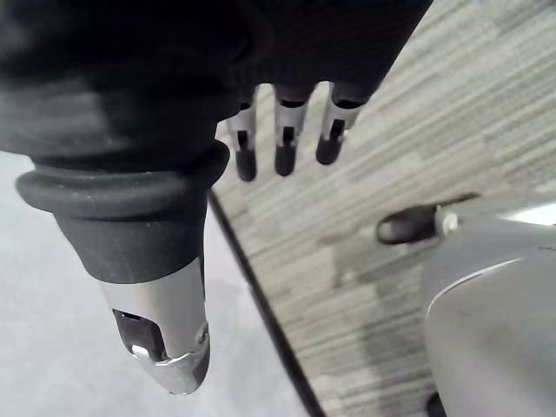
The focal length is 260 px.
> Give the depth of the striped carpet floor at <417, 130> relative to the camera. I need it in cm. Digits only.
51.6
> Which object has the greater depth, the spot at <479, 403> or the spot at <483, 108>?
spot at <483, 108>
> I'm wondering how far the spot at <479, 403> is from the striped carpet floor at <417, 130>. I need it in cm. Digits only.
54.3
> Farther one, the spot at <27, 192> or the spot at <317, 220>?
spot at <317, 220>
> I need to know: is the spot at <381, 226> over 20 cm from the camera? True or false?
true
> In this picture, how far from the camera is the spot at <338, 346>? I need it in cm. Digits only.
57.2
